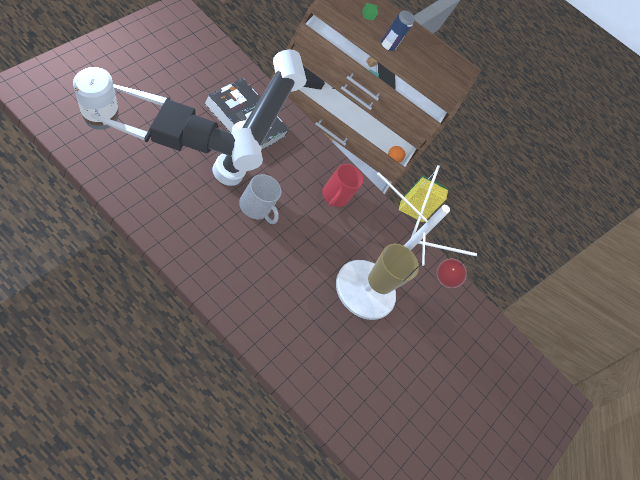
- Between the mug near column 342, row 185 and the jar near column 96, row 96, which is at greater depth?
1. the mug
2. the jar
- 1.
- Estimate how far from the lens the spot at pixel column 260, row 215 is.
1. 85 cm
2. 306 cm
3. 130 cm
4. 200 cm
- 4.
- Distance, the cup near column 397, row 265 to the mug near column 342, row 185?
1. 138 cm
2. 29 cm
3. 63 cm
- 2.
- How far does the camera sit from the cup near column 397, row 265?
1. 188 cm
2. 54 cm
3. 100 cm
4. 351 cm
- 1.
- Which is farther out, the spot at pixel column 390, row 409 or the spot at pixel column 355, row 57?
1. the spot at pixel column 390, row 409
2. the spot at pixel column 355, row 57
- 2.
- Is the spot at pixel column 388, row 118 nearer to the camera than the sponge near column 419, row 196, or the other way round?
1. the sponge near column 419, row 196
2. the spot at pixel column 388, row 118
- 1.
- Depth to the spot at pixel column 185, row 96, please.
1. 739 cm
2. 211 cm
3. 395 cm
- 2.
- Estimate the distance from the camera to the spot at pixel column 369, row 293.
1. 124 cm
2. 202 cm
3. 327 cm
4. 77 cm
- 2.
